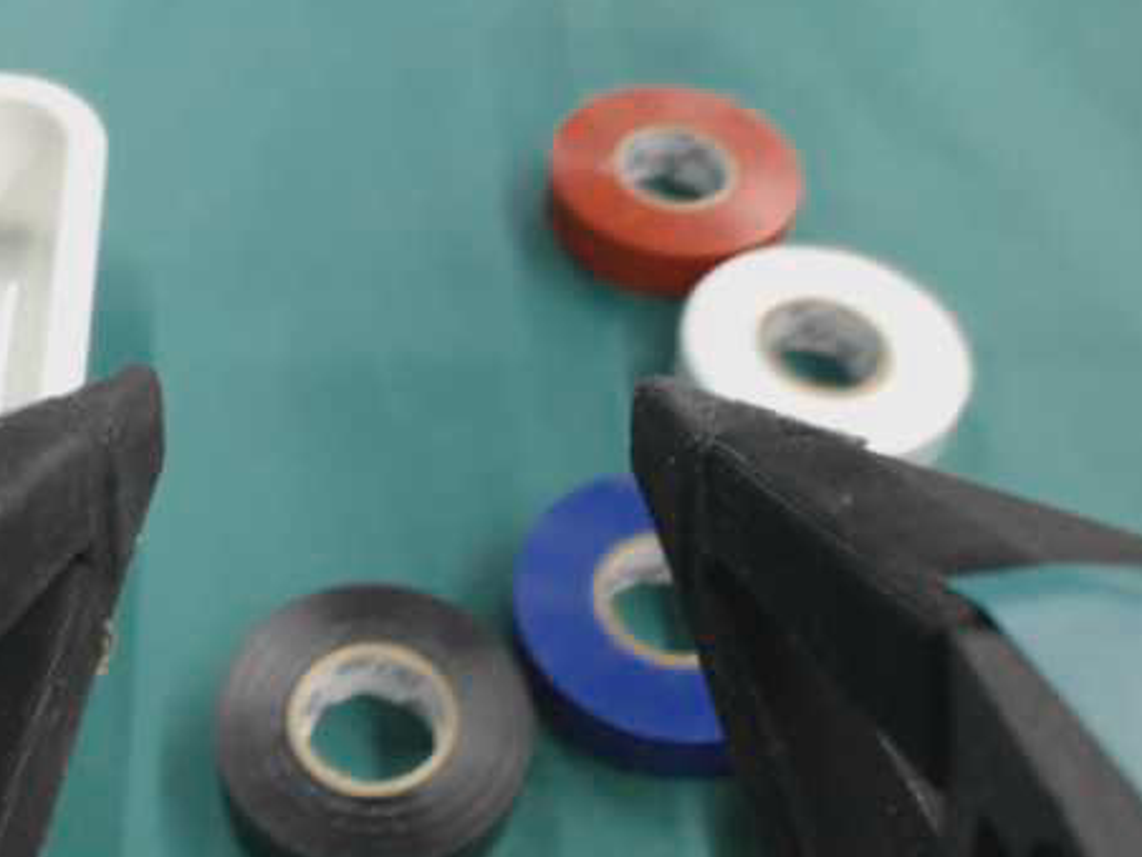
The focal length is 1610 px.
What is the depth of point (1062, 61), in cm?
55.9
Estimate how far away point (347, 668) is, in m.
0.37
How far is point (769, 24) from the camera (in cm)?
56.8
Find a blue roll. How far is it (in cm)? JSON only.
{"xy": [630, 698], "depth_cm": 36.0}
